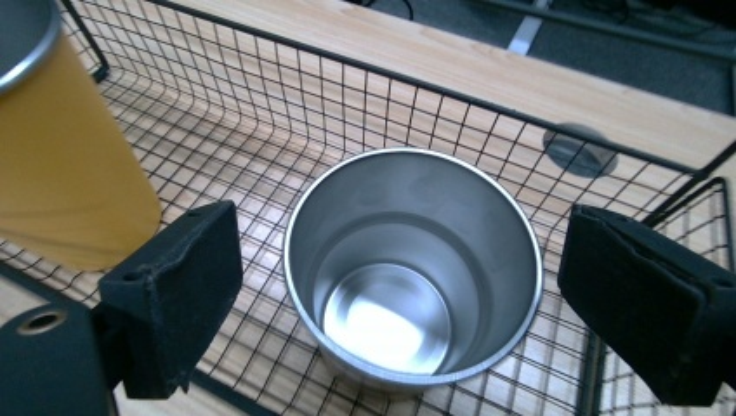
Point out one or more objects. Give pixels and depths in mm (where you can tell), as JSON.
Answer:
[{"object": "yellow cup", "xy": [61, 146], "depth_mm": 136}, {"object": "steel cup", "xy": [414, 264]}]

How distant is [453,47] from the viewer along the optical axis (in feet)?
1.020

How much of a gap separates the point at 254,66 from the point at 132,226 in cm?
16.1

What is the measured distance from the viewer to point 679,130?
266 millimetres

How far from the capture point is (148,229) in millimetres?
201

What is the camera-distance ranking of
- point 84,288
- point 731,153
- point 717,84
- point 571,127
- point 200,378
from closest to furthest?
point 731,153, point 200,378, point 84,288, point 571,127, point 717,84

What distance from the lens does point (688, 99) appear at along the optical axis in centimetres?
123.9

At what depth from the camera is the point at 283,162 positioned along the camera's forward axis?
0.787 feet

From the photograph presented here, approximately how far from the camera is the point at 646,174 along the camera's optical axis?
0.807 ft

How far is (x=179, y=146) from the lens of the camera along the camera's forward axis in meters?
0.245

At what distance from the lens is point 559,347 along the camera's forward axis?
183 mm

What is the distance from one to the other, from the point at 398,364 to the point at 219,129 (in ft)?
0.619

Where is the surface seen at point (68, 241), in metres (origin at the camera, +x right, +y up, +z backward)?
(-0.133, -0.015, -0.167)

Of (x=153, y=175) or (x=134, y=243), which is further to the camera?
(x=153, y=175)

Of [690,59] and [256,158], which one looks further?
[690,59]

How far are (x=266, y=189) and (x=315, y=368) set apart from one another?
0.350ft

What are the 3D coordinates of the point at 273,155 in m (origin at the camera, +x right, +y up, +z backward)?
(-0.060, 0.034, -0.242)

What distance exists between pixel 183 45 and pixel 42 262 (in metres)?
0.193
